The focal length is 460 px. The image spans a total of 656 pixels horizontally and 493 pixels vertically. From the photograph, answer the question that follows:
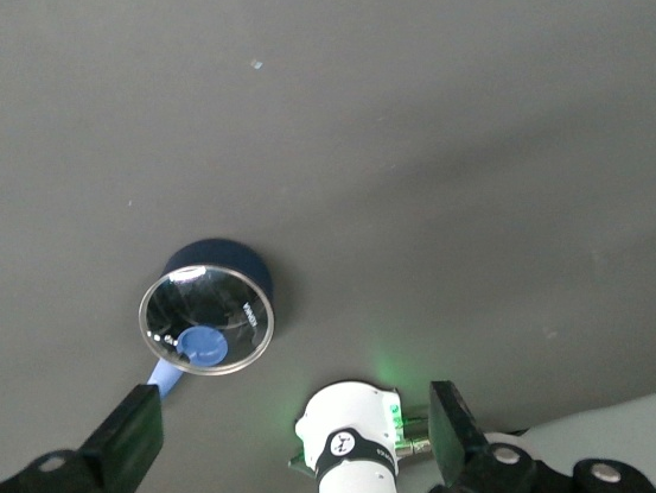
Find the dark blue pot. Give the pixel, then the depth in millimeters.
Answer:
(228, 260), 590 millimeters

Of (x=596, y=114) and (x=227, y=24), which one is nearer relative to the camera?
(x=227, y=24)

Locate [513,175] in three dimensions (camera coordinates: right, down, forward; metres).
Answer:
(0.251, -0.097, 0.621)

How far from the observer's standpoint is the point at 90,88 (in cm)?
53.1

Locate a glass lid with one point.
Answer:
(222, 303)

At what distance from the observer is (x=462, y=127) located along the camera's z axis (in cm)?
58.6

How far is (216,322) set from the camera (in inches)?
23.46

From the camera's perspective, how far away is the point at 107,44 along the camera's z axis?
51.1 cm

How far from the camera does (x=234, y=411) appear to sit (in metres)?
0.778

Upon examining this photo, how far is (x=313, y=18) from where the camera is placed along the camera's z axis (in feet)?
1.690

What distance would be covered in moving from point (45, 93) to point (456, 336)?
2.169ft

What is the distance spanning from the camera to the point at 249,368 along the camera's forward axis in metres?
0.739

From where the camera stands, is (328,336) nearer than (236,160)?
No

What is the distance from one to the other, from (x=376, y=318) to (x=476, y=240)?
0.623 ft

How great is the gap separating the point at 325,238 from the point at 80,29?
384mm

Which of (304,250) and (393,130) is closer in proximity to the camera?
(393,130)

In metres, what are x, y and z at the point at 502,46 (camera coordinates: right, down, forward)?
(0.209, -0.239, 0.544)

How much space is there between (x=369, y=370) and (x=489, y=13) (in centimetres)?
54.0

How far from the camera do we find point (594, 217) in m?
0.660
